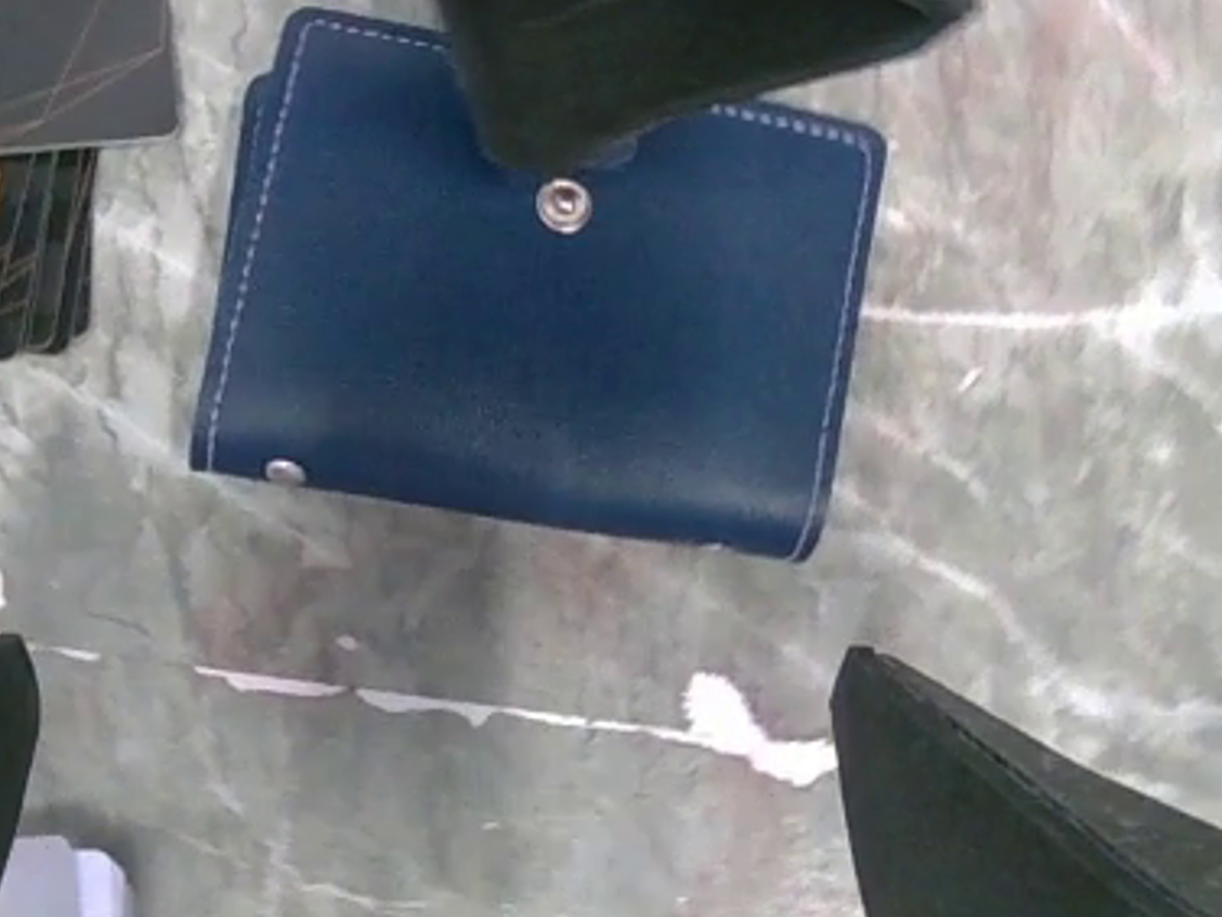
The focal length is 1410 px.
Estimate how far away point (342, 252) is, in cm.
22.8
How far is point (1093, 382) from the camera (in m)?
0.256
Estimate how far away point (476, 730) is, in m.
0.240
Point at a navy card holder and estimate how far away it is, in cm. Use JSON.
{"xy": [515, 346], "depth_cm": 22.9}
